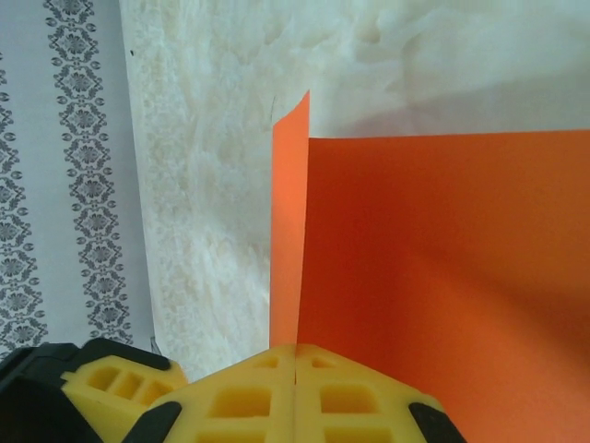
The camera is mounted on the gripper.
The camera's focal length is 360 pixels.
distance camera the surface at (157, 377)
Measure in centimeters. 14.1 cm, roughly.
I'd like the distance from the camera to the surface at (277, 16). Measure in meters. That's 0.176 m.
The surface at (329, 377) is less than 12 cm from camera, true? Yes
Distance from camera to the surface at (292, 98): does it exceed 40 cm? No
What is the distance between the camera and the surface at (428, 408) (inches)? Looks like 2.4 in.
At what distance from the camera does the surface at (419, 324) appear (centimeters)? Maybe 11.5 cm.
